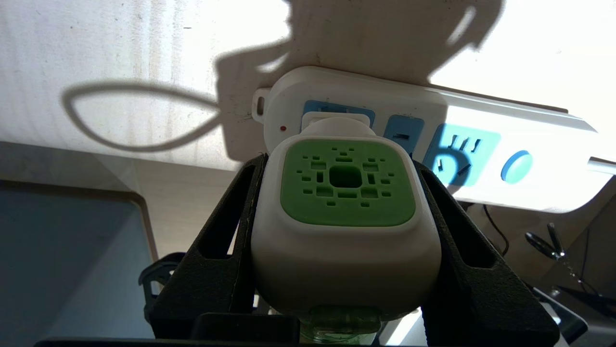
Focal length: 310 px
The surface at (163, 299) lies at roughly 6.5 centimetres from the camera.
The distance between the lens and the surface at (66, 262) is 96.2 centimetres.
The estimated depth of the surface at (319, 152) from the camera is 8.9 centimetres.
The surface at (422, 212) appears at a camera distance of 7.8 centimetres.
Measured from the camera, the surface at (338, 166) is 8.6 centimetres away.
